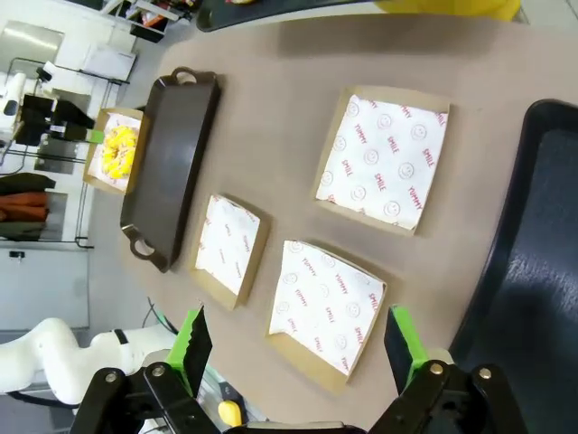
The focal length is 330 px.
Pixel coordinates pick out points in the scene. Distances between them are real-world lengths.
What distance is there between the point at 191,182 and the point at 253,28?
30.3 cm

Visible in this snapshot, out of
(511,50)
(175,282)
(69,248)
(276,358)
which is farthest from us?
(69,248)

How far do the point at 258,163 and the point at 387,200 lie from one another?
0.21 m

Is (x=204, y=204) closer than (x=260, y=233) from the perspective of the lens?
No

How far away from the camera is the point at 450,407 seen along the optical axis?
8.6 cm

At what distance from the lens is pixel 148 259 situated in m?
0.64

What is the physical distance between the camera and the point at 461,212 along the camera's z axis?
295mm

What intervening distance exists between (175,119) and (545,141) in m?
0.66

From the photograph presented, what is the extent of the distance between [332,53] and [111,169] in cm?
40.7

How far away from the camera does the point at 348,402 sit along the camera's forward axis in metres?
0.36

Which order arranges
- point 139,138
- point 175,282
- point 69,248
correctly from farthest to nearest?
1. point 69,248
2. point 175,282
3. point 139,138

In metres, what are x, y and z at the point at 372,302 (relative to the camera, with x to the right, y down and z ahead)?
(0.092, 0.086, 0.350)

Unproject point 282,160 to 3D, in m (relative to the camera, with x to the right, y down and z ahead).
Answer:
(-0.011, -0.090, 0.450)

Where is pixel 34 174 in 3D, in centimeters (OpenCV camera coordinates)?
(-279.5, -55.8, 279.5)

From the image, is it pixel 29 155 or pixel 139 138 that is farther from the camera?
pixel 29 155

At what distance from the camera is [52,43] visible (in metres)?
2.61

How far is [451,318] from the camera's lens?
0.29m

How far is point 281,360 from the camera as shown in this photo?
16.89 inches

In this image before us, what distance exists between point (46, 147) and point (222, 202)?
3.73m

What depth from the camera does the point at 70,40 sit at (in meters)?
2.75

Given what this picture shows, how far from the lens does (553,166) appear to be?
0.23 metres

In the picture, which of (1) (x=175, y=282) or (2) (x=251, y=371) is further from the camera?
(1) (x=175, y=282)

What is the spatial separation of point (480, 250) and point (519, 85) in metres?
0.17
